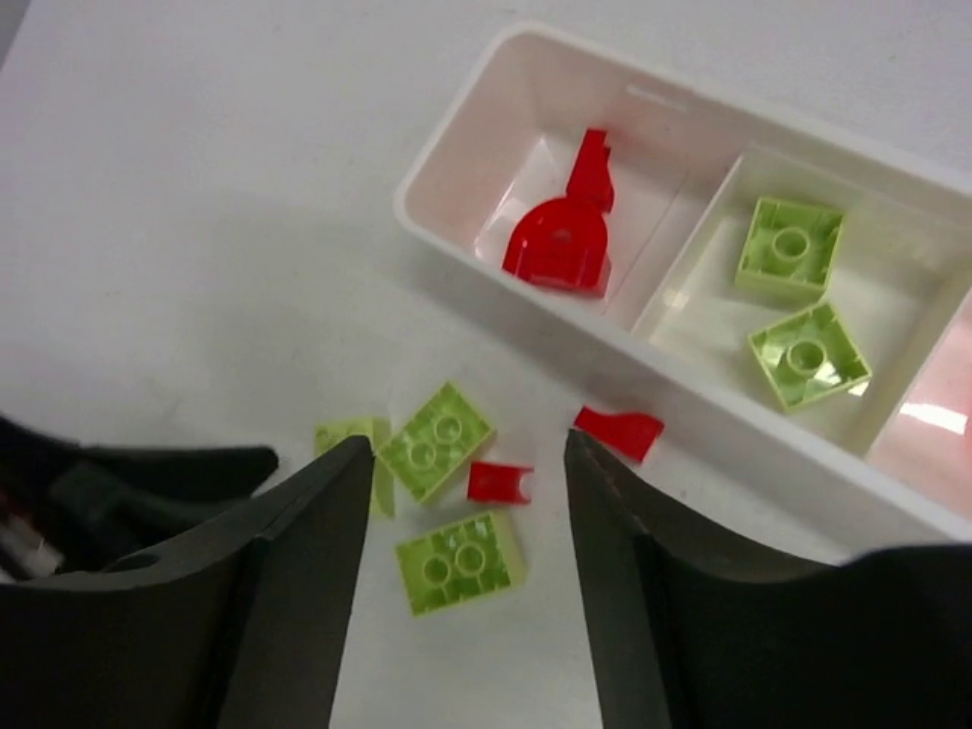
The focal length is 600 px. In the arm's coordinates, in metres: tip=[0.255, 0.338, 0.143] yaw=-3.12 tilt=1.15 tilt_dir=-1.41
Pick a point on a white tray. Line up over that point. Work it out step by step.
White tray: pixel (696, 152)
Going straight down, the gripper lands at: (566, 479)
Gap right in the image ≈ 0.066 m
Gap up in the image ≈ 0.127 m
Image right, in the arm's axes = (cos(yaw), sin(yaw)) = (cos(-3.12), sin(-3.12)) = (-1.000, -0.022)
Image up, in the arm's axes = (-sin(yaw), cos(yaw)) = (0.022, -1.000)
Move = gap right × image right + gap up × image up = 0.066 × (-1.000, -0.022) + 0.127 × (0.022, -1.000) = (-0.063, -0.128) m
Target = tip + move = (0.255, 0.338) + (-0.063, -0.128) = (0.192, 0.210) m
Distance to move = √((-0.063)² + (-0.128)²) = 0.143 m
Lined up to begin with (within 0.02 m)? 0.143 ≥ 0.02, so no
